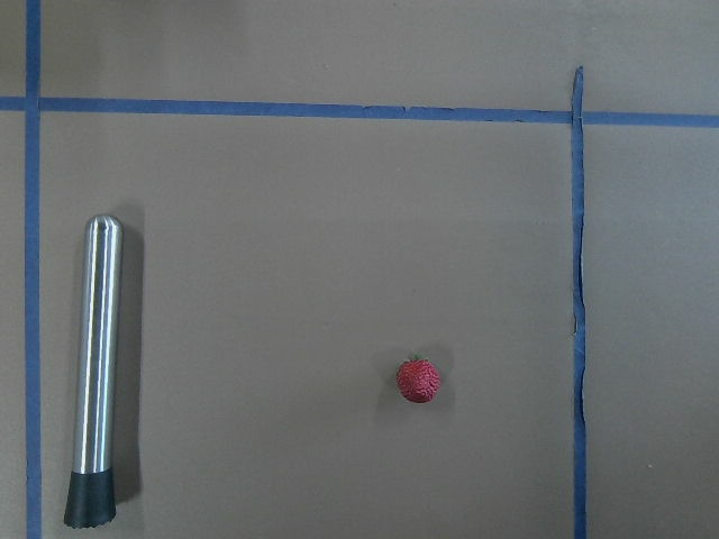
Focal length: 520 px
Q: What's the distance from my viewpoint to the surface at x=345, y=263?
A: Around 38.5 cm
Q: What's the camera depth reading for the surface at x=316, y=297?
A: Around 38.3 cm
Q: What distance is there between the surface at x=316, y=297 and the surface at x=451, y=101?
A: Around 17.8 cm
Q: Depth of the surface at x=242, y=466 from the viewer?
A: Around 37.7 cm
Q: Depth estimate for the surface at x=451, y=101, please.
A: Around 39.3 cm
